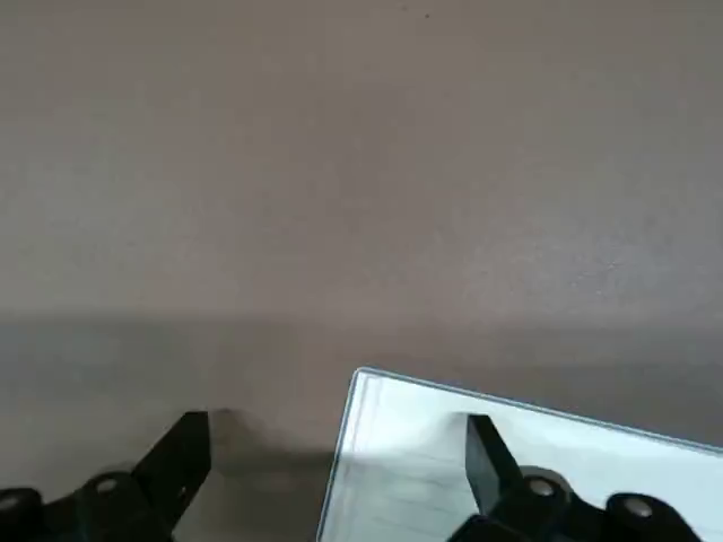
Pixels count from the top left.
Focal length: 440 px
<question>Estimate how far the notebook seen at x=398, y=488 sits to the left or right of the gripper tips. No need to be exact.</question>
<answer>Right by 2 centimeters.</answer>
